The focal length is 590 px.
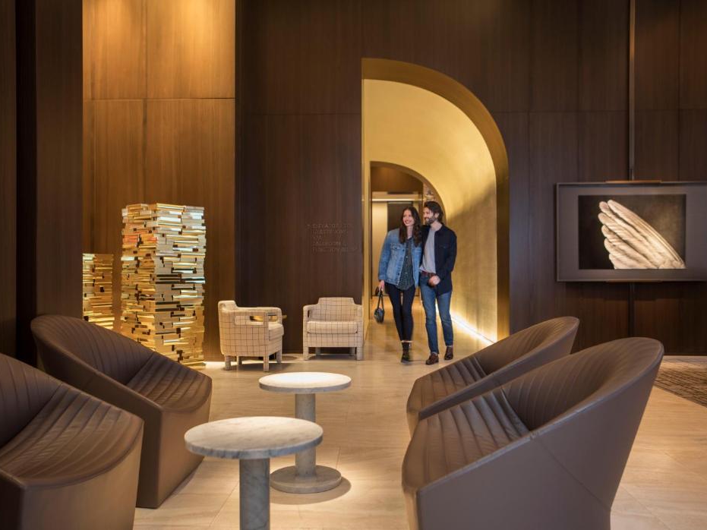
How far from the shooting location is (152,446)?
9.25ft

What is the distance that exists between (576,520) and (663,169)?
6655 millimetres

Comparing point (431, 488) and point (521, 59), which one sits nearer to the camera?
point (431, 488)

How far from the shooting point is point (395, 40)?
767cm

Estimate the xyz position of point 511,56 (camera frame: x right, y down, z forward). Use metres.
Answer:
(2.03, -2.68, 7.61)

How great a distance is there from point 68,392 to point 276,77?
19.3 feet

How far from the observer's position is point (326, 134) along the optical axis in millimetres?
7657

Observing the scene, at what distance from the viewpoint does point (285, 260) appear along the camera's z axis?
301 inches

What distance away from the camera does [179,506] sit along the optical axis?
284cm

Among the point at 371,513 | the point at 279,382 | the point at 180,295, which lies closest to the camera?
the point at 371,513

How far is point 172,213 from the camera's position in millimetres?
6444

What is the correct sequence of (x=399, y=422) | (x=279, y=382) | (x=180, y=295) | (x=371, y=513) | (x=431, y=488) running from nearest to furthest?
(x=431, y=488) < (x=371, y=513) < (x=279, y=382) < (x=399, y=422) < (x=180, y=295)

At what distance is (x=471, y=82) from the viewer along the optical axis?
7659mm

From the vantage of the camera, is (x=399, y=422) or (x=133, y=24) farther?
(x=133, y=24)

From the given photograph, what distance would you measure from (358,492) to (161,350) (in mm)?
3946

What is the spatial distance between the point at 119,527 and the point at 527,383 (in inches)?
70.1

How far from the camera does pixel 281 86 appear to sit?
25.2 ft

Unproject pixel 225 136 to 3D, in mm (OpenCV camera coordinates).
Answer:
(-1525, -1539, 7103)

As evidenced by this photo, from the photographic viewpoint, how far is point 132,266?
21.4 feet

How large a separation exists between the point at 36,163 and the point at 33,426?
167 centimetres

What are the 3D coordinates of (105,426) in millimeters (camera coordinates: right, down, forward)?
(-1037, 676, 2494)

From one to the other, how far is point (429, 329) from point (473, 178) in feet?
14.7

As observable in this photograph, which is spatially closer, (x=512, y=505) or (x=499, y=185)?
(x=512, y=505)
